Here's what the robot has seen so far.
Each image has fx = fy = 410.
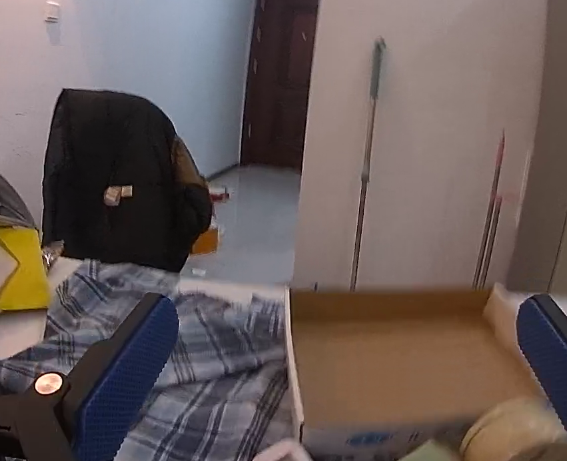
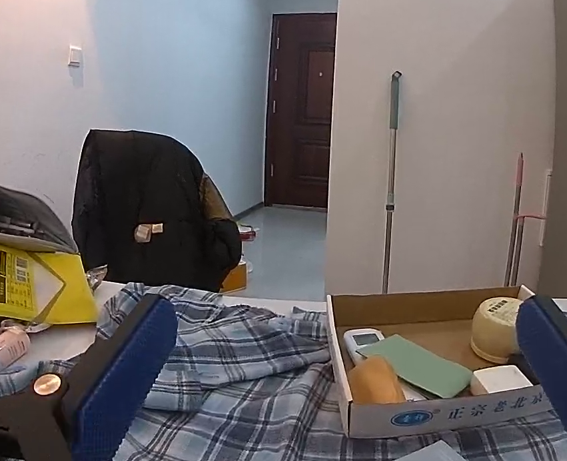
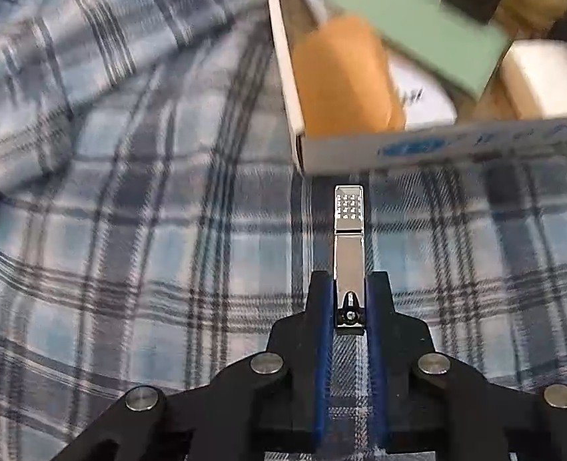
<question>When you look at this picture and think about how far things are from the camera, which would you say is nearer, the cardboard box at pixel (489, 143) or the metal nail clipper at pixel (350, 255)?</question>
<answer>The metal nail clipper, by the look of it.</answer>
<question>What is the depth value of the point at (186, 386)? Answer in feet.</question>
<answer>It's about 0.5 ft away.</answer>
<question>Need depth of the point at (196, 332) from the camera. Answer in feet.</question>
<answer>0.5 ft from the camera.</answer>
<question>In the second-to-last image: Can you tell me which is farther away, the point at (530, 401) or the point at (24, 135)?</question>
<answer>I'd go with the point at (24, 135).</answer>
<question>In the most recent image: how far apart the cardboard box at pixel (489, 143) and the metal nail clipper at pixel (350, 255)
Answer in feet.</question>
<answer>Roughly 0.3 ft in a straight line.</answer>
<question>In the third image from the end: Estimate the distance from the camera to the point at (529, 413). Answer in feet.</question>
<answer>The point at (529, 413) sits about 0.7 ft away.</answer>
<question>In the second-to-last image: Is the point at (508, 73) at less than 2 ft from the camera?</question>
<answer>No</answer>
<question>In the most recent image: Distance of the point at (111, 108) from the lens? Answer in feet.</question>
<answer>0.7 ft from the camera.</answer>
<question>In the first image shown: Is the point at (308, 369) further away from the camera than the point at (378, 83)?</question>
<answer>No</answer>
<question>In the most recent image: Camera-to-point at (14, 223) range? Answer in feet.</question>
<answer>Depth: 0.6 ft.</answer>
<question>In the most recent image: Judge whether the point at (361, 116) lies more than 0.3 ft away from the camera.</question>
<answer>Yes</answer>
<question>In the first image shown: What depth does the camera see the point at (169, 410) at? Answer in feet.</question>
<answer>Roughly 1.0 ft from the viewpoint.</answer>
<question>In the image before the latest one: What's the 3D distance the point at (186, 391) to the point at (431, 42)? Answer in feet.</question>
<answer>Roughly 5.3 ft in a straight line.</answer>
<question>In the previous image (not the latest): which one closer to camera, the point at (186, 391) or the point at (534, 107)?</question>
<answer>I'd say the point at (186, 391).</answer>
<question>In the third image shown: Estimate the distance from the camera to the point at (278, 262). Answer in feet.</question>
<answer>It's roughly 0.6 ft from the lens.</answer>
